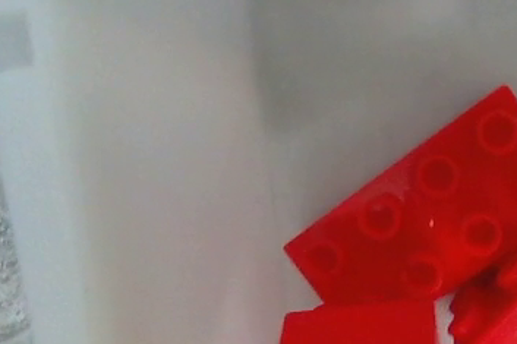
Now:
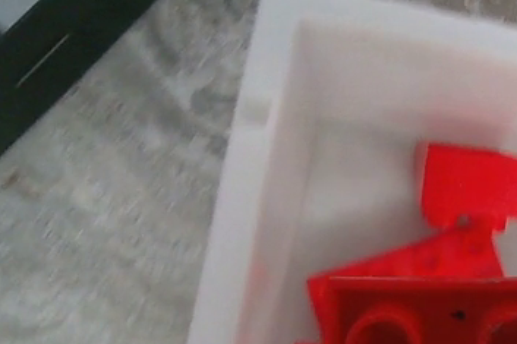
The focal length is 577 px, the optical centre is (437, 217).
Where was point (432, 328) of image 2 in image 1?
moved
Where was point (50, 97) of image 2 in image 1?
out of view
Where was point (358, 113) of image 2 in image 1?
out of view
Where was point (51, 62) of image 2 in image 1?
out of view
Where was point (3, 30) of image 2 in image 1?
out of view
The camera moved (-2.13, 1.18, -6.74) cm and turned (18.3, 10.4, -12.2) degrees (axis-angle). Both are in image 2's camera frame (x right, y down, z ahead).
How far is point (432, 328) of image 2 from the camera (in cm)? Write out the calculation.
Same point in image 1: it moved, so can't triangulate
Estimated depth ≈ 7.1 cm
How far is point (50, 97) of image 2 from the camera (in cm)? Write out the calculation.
Same point in image 1: out of view, so can't triangulate
Estimated depth ≈ 19.7 cm
